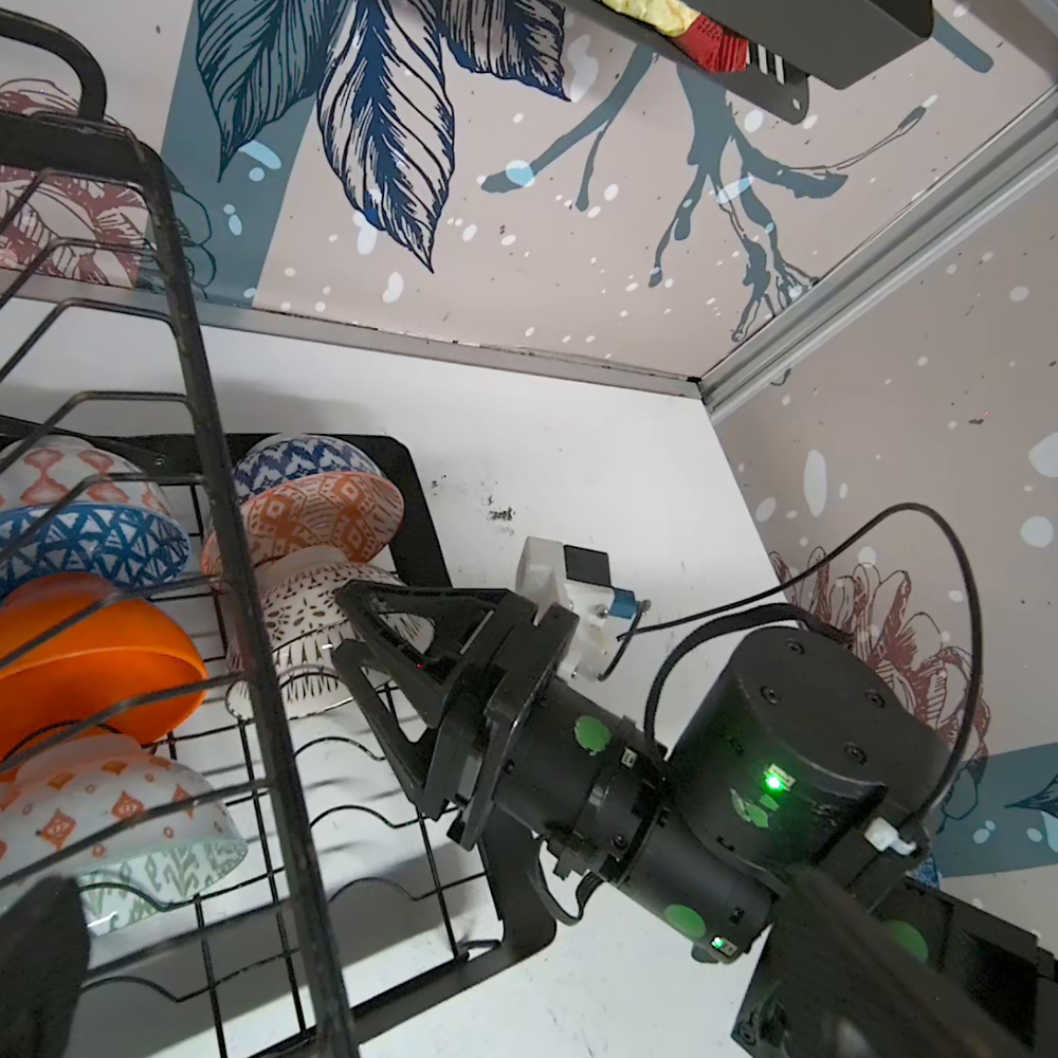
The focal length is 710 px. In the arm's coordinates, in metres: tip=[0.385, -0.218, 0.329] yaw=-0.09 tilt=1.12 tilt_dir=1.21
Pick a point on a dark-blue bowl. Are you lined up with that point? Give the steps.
Dark-blue bowl: pixel (51, 548)
Going straight down, the gripper lands at: (84, 985)
Offset right in the image ≈ -0.061 m
Offset up in the image ≈ 0.146 m
Image right, in the arm's axes = (cos(yaw), sin(yaw)) = (cos(-0.09), sin(-0.09)) = (0.996, -0.090)
Image up, in the arm's axes = (-sin(yaw), cos(yaw)) = (0.090, 0.996)
Move = offset right × image right + offset up × image up = -0.061 × (0.996, -0.090) + 0.146 × (0.090, 0.996) = (-0.048, 0.151) m
New position = tip + move = (0.385, -0.218) + (-0.048, 0.151) = (0.337, -0.067) m
Distance to move = √((-0.048)² + 0.151²) = 0.158 m
Lined up (within 0.02 m)? 0.158 ≥ 0.02, so no
